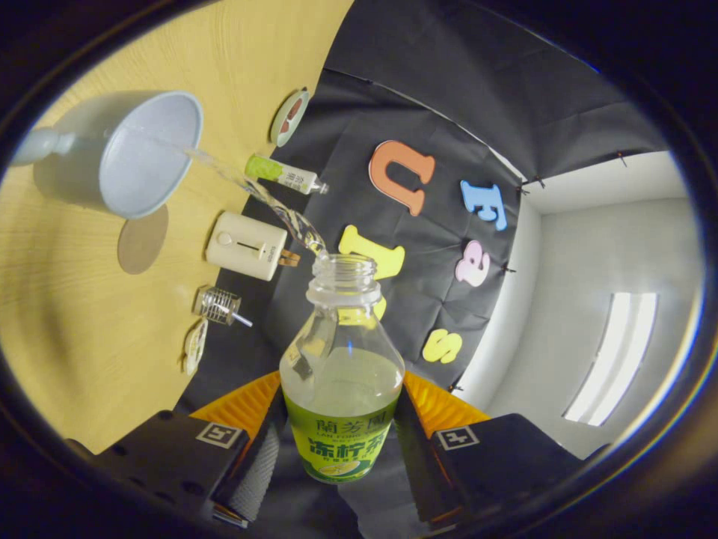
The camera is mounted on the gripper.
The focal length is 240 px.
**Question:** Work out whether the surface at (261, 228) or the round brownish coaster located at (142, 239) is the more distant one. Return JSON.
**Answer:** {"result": "surface at (261, 228)"}

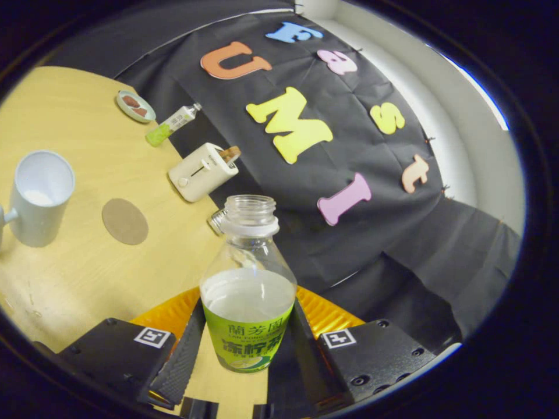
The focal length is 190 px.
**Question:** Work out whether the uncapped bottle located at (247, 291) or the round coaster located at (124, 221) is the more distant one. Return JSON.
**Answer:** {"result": "round coaster"}

